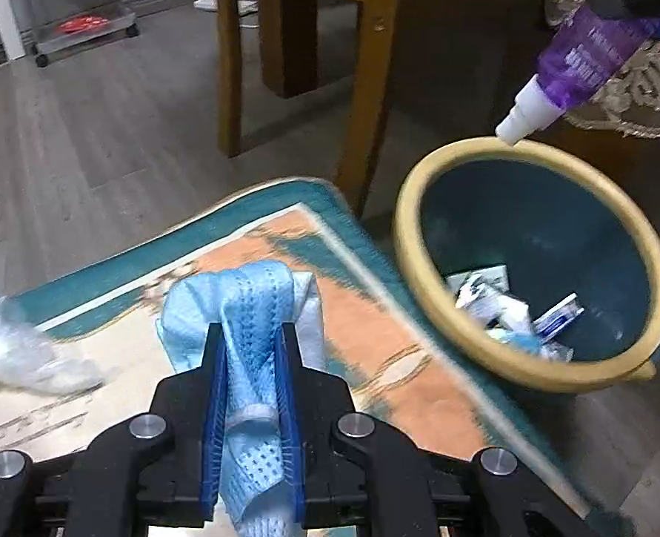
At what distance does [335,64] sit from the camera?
3.464 feet

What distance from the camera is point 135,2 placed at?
4.143 ft

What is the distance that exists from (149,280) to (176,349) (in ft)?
0.699

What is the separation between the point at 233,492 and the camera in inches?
3.92

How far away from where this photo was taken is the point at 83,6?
1149mm

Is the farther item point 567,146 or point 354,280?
point 567,146

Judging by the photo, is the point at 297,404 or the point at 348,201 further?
the point at 348,201

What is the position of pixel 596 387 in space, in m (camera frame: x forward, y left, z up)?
(0.266, -0.184, -0.082)

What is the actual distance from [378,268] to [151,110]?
2.561ft

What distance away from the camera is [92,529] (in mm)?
48

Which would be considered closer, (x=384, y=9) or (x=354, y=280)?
(x=354, y=280)

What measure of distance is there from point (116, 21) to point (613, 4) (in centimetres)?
141.9

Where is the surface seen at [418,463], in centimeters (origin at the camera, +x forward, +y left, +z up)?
(6.9, -1.5, -3.2)

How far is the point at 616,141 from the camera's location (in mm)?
406

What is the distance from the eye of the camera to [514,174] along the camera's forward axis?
0.437 m

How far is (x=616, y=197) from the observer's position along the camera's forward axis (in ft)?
1.260

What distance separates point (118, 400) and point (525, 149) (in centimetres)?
42.1
